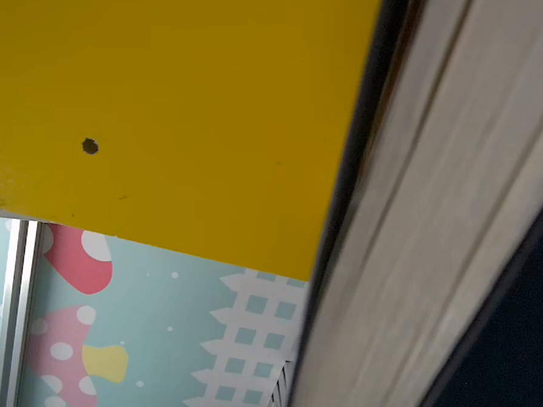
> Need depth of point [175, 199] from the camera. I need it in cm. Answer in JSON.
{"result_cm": 18.6}
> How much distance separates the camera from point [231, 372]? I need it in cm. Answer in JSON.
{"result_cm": 70.1}
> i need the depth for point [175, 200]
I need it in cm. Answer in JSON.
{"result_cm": 18.7}
